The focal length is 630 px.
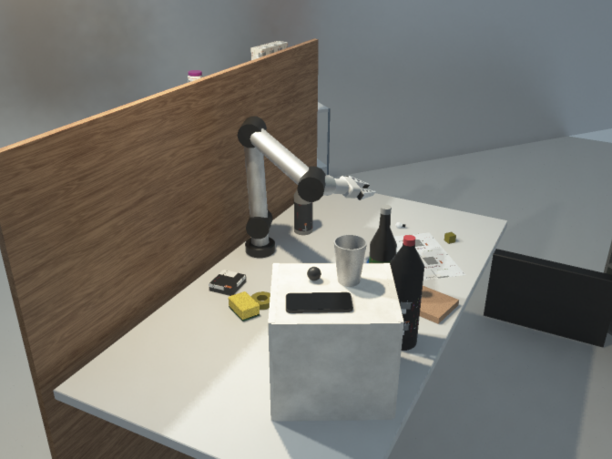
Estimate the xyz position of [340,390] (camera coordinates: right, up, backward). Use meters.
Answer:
(0.075, -0.351, -1.380)

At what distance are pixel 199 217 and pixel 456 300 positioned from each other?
2.662 feet

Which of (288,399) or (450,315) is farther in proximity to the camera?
(450,315)

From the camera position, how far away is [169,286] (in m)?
1.90

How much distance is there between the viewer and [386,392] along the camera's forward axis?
1.38 metres

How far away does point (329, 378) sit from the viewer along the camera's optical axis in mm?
1365

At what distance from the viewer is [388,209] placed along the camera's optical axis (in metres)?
1.71

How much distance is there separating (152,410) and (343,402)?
0.44 m

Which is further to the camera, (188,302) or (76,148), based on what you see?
(188,302)

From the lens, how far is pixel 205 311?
1.80 meters

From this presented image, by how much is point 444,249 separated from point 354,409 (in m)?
0.88

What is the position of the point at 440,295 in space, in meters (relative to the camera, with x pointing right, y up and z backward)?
(0.393, -0.193, -1.837)

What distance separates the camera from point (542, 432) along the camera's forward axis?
2.50 metres

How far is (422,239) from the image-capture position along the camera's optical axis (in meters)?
2.19

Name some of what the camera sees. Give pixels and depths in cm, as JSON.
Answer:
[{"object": "box", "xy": [436, 305], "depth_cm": 179.1}, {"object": "cup", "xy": [350, 259], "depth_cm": 138.3}, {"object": "bottle", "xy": [302, 216], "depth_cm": 218.3}]

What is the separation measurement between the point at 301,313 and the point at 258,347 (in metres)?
0.37

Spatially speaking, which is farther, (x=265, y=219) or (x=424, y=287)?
(x=265, y=219)

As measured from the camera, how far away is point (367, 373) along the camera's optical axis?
53.55 inches
